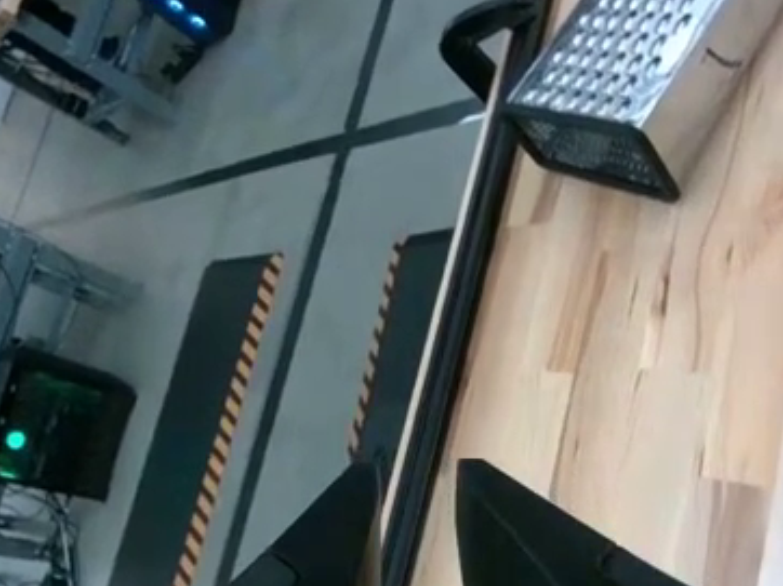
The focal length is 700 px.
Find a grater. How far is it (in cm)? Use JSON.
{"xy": [619, 96], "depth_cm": 43.4}
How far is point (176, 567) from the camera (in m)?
2.301
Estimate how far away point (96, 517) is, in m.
2.809
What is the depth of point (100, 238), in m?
3.679
